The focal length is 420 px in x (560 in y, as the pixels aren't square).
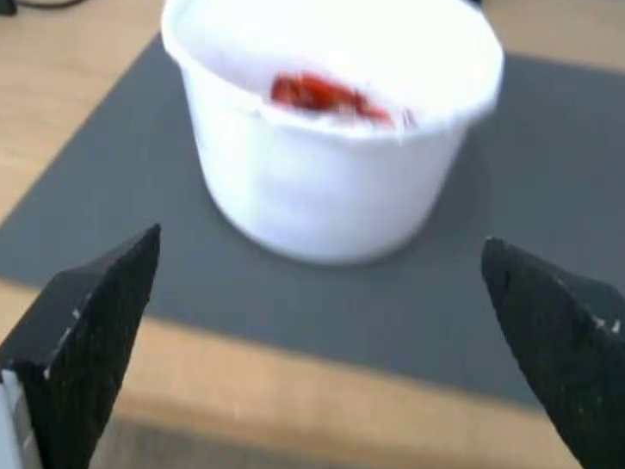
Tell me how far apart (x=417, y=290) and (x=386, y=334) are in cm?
4.3

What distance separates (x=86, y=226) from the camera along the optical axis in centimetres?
29.2

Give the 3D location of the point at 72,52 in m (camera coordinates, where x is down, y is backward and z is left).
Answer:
(-0.154, -0.451, 0.269)

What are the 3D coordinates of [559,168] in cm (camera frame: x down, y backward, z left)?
(-4.9, -42.6, -24.3)

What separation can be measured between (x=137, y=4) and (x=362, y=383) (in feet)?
1.645

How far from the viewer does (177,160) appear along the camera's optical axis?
1.155 ft

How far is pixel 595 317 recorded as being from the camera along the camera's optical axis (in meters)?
0.089

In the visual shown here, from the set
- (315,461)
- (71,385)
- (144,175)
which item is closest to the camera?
(71,385)

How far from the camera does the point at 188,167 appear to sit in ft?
1.139

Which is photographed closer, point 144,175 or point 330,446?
point 330,446

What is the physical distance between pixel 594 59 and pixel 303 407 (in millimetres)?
612

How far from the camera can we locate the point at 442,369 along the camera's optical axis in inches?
10.38

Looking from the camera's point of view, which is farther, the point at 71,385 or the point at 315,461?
the point at 315,461

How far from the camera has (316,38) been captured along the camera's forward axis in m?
0.398

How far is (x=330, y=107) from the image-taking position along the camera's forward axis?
36.8cm

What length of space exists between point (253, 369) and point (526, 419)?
0.535 feet

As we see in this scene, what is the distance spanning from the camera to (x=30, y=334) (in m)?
0.078

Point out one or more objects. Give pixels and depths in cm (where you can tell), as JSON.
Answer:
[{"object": "bowl", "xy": [336, 125]}, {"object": "mat", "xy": [581, 207], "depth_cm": 39.1}]
